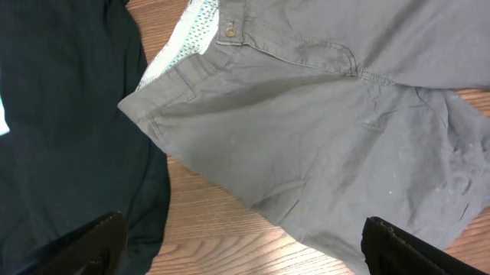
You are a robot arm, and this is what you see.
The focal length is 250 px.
Prompt: Compute the x-y correction (gripper frame, no approach) needed to point the gripper at the button. Reply in plain English.
Response: Correction is 0.023 m left and 0.053 m up.

Prompt: lateral delta fingertips to the grey cloth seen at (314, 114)
Reply in plain English.
Response: Roughly 0.101 m right.

Prompt: What advance is still needed to bring the fingertips level with the button? Reply in plain English.
Response: Looks like 0.332 m.

Prompt: Where along the depth axis is the grey cloth, counting from the camera? Reply in plain English.
Response: Around 0.369 m.

